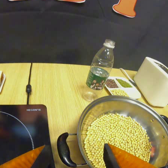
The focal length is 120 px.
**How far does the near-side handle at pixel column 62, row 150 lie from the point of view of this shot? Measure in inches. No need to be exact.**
About 7 in from the camera.

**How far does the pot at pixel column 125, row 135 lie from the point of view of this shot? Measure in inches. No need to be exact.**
About 11 in from the camera.

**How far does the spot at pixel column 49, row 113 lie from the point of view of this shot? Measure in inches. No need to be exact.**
About 13 in from the camera.

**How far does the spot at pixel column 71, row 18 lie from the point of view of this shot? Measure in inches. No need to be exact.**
About 18 in from the camera.

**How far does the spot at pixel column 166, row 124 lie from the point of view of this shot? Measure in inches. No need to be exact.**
About 10 in from the camera.

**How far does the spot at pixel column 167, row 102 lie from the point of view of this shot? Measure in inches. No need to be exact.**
About 17 in from the camera.

